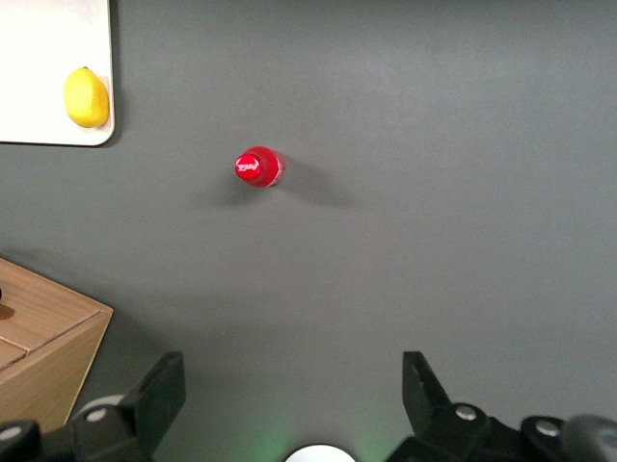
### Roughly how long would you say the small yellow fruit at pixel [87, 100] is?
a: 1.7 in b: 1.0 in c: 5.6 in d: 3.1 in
d

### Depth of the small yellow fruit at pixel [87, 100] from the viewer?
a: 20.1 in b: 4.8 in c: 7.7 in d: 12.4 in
a

